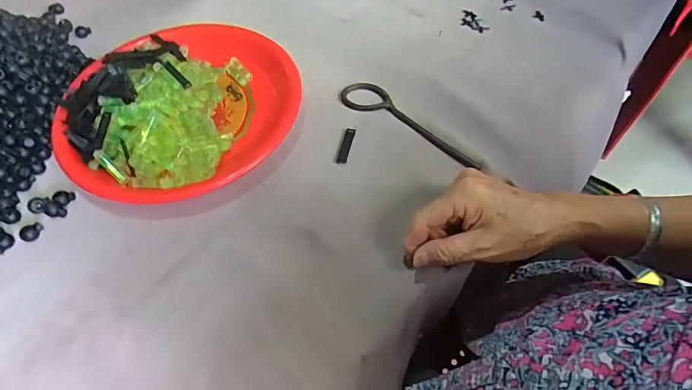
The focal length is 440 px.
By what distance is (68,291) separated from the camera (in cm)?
38.2

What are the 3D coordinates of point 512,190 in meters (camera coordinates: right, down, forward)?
(0.131, -0.004, 0.344)

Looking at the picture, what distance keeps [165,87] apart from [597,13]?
0.559m

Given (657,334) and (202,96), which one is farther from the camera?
(202,96)

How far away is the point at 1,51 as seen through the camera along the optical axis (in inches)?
19.78

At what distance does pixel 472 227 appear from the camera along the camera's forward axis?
0.340 metres

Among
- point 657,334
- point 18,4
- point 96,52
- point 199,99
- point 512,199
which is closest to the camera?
point 657,334

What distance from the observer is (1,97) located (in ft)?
1.535

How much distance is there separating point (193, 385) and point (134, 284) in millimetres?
109

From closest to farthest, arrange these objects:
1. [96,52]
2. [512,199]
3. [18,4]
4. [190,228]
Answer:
[512,199], [190,228], [96,52], [18,4]

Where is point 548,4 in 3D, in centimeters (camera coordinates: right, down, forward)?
(27.5, -25.8, 59.4)

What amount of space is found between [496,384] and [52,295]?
37.2 cm

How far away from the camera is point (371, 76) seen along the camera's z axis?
1.681 ft

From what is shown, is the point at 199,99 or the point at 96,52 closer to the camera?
the point at 199,99

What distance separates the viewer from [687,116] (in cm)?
117.2

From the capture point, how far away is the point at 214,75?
515 mm

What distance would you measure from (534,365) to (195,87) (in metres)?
0.428

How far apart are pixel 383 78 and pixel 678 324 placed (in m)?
0.359

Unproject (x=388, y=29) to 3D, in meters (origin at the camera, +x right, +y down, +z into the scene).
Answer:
(0.055, -0.215, 0.569)

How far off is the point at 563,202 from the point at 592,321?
0.091 metres

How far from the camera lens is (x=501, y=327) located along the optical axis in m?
0.396

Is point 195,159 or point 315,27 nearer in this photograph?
point 195,159

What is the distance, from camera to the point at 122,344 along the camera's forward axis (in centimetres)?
35.3
